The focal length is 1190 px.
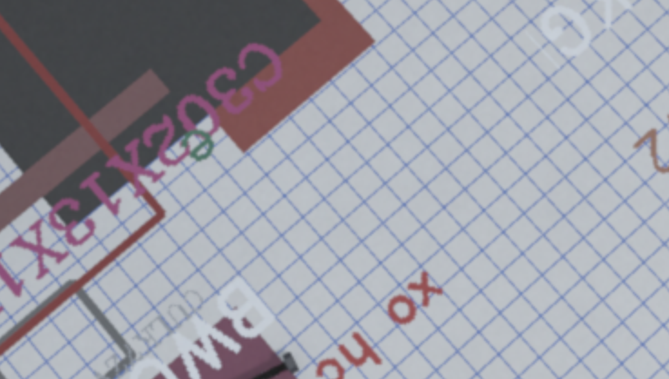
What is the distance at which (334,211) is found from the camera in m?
0.418

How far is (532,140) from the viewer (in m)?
0.424

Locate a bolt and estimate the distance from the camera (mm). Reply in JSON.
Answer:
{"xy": [267, 376], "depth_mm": 404}

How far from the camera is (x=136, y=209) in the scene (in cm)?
41.6

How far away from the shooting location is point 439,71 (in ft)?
1.399

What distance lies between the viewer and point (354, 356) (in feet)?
1.349

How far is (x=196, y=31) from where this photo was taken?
42.5 cm
